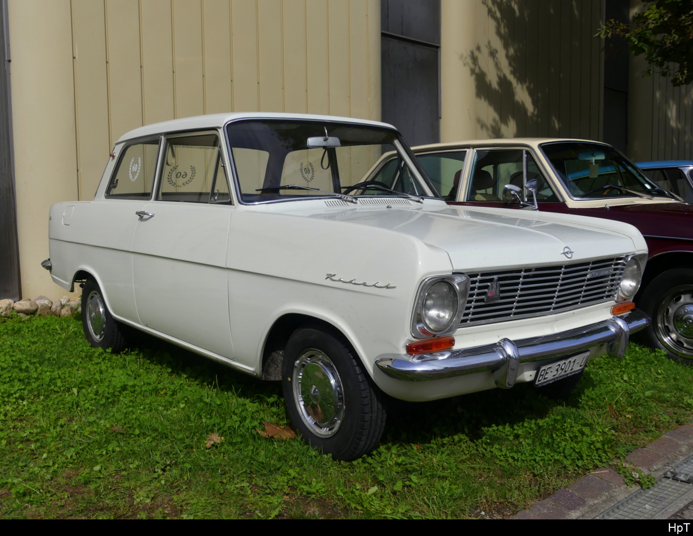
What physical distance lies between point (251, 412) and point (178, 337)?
697mm

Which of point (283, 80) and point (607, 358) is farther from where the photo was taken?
point (283, 80)

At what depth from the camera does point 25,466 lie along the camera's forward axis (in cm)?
312

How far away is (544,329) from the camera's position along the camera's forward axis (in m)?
3.10

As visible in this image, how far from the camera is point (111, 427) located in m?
3.57

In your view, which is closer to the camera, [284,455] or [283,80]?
[284,455]

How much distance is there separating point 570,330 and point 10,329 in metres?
4.93

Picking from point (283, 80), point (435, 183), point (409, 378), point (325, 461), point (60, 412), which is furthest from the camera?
point (283, 80)

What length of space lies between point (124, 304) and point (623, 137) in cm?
1457

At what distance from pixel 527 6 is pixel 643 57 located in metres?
4.72

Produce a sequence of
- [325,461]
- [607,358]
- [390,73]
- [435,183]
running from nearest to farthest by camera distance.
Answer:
[325,461]
[607,358]
[435,183]
[390,73]

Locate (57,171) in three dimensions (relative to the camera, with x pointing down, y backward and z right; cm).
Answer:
(-98, -642, -293)

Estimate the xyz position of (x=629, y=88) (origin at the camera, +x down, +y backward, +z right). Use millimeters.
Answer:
(-4458, -15719, 7031)

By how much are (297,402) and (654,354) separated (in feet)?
9.93

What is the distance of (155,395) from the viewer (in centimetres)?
411

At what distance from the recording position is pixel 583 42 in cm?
1384

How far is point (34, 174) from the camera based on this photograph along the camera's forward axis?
251 inches

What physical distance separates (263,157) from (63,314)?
3.77 meters

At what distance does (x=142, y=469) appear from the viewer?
10.1ft

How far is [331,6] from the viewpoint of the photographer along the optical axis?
8.74 metres

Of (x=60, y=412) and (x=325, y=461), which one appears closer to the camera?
(x=325, y=461)

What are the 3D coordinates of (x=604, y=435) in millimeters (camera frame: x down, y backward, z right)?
(908, -3441, 1401)

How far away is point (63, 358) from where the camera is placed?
4.78 metres
